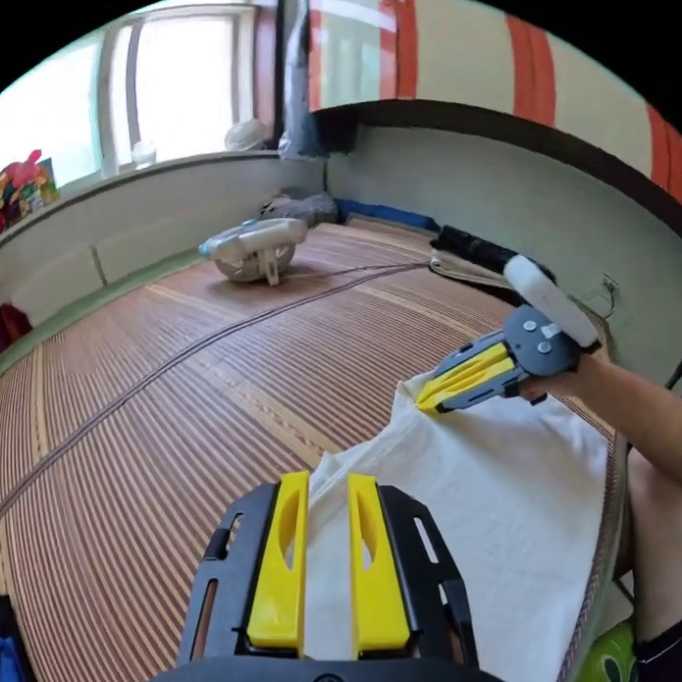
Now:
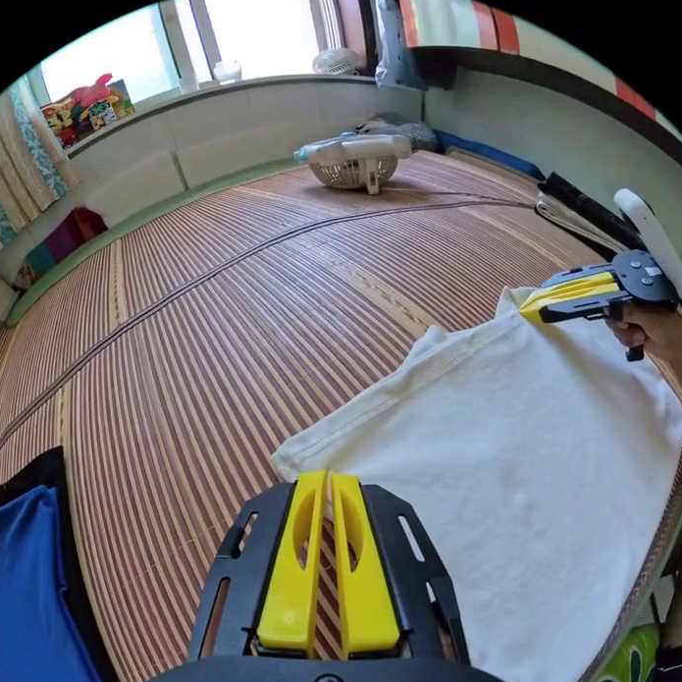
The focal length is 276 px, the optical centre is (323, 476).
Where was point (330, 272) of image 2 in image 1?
[227, 396]
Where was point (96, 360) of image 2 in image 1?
[25, 497]
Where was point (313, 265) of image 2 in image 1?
[211, 390]
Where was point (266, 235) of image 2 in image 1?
[170, 352]
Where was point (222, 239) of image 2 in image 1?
[131, 357]
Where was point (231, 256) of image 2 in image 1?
[138, 379]
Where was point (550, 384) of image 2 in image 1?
[449, 476]
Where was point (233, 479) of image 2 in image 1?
[161, 633]
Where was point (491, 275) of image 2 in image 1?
[385, 365]
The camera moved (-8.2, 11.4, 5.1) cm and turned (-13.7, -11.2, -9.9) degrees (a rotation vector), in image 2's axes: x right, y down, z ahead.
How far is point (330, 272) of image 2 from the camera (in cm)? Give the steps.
Match in image 1: (227, 396)
Lens distortion: too large to triangulate
Estimated depth ≈ 56.7 cm
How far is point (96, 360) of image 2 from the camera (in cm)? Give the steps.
Match in image 1: (25, 497)
Lens distortion: too large to triangulate
Estimated depth ≈ 59.7 cm
